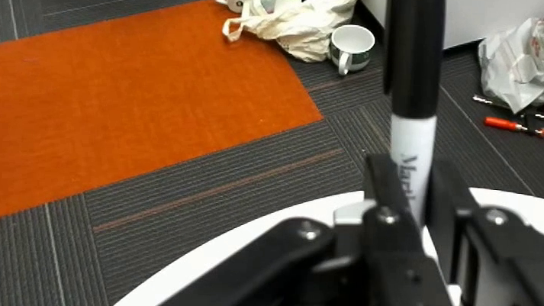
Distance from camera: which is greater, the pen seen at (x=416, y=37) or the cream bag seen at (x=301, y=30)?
the cream bag
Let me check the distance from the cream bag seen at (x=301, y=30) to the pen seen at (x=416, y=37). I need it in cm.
135 cm
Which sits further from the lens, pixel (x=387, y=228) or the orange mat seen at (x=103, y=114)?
the orange mat seen at (x=103, y=114)
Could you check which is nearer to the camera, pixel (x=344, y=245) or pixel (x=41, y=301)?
pixel (x=344, y=245)
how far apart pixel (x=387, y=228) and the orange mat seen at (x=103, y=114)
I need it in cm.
135 cm
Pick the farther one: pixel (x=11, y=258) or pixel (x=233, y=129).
pixel (x=233, y=129)
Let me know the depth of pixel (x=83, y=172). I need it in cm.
129 cm
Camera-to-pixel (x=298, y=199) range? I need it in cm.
126 cm
